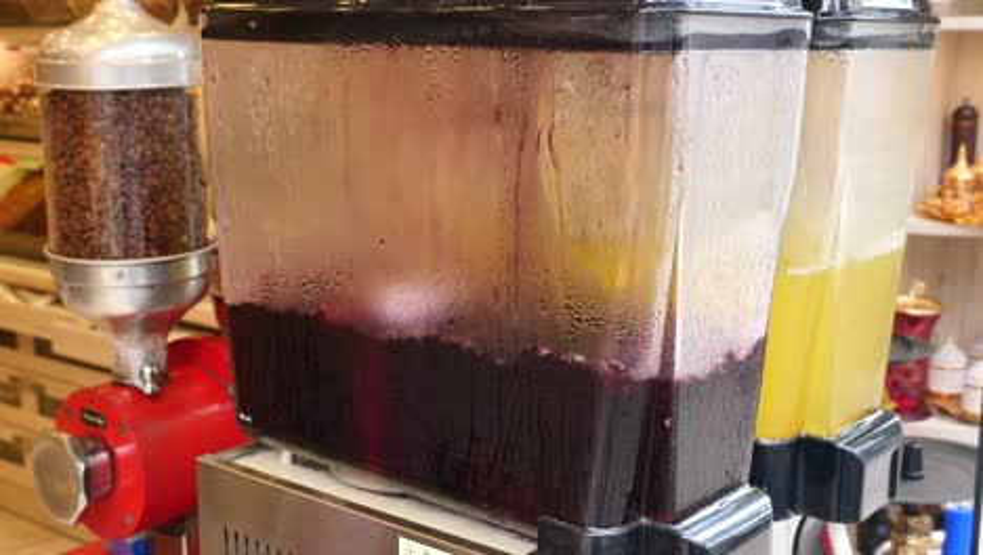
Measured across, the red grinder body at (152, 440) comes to 0.12 m.
